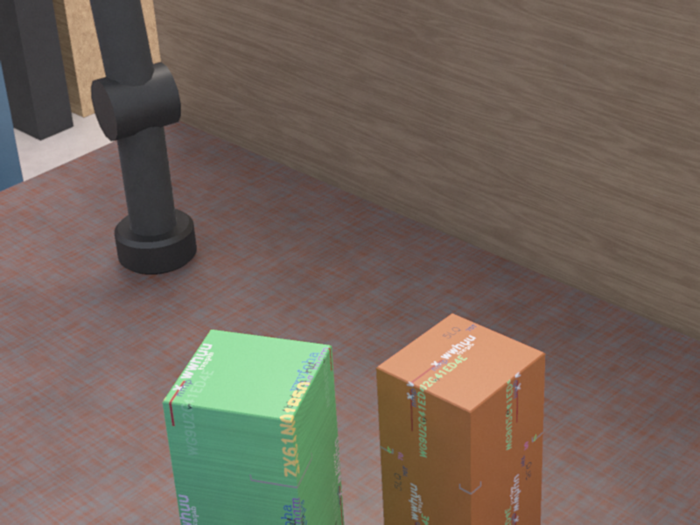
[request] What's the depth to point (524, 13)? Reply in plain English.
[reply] The depth is 116.2 cm.
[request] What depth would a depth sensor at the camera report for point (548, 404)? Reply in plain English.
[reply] 110.3 cm.
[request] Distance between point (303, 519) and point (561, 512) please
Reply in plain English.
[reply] 26.8 cm
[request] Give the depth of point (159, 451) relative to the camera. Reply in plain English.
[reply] About 107.8 cm.
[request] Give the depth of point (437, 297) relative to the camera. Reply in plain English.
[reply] About 124.2 cm.
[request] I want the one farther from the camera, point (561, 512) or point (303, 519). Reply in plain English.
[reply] Point (561, 512) is further.
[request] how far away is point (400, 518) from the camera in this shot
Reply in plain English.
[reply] About 86.6 cm.
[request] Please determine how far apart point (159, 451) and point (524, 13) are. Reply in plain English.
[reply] 46.5 cm or so.
